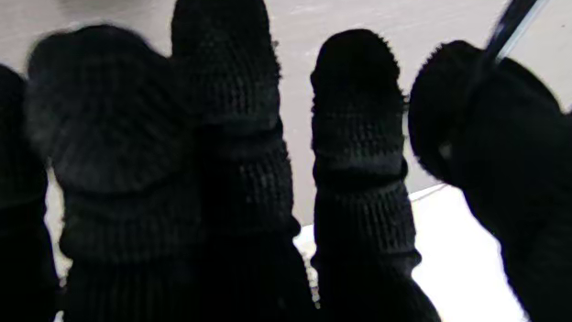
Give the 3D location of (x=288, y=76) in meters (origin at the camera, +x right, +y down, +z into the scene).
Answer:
(0.001, -0.036, 0.213)

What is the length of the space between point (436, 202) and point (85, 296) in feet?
1.638

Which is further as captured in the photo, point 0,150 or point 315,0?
point 315,0

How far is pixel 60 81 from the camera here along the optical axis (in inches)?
2.21

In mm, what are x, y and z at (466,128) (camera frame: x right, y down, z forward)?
(27, -5, 81)

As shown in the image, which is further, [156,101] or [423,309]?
[423,309]

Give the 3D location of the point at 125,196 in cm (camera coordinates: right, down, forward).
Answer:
(-2.1, 0.5, 6.5)

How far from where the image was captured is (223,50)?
0.079m

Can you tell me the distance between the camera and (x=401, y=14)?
20.2 cm

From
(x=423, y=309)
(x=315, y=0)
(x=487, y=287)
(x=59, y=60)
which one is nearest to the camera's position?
(x=59, y=60)

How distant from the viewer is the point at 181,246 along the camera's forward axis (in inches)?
2.90

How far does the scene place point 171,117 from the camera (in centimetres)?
6.4

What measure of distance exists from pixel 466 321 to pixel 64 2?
0.484m

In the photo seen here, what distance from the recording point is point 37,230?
0.092 meters

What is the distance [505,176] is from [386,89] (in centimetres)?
3.5

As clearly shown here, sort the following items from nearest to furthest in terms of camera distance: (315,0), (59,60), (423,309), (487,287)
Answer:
(59,60) → (423,309) → (315,0) → (487,287)

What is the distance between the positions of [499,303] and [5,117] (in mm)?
524

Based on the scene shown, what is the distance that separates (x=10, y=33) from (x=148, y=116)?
0.103 metres

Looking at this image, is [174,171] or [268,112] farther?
[268,112]

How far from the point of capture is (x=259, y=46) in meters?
0.083

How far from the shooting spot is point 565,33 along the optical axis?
26.6 centimetres

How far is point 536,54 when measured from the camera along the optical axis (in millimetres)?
276
